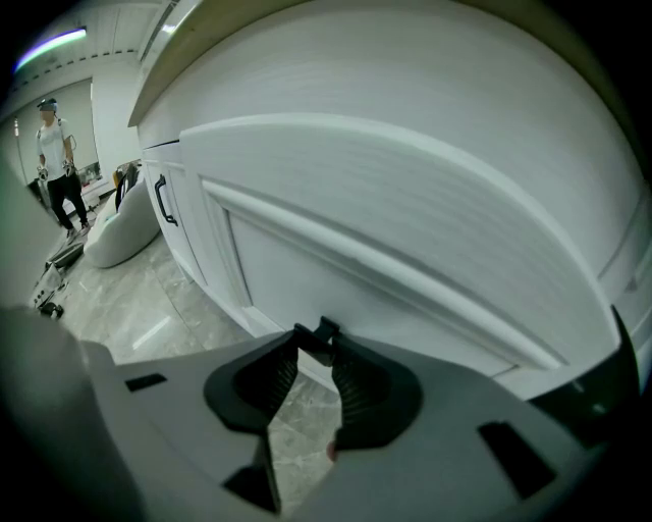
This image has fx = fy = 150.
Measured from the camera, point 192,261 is 382 mm away.
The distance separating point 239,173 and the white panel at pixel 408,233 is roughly 116 mm.
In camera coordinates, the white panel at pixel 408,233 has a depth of 68 mm.
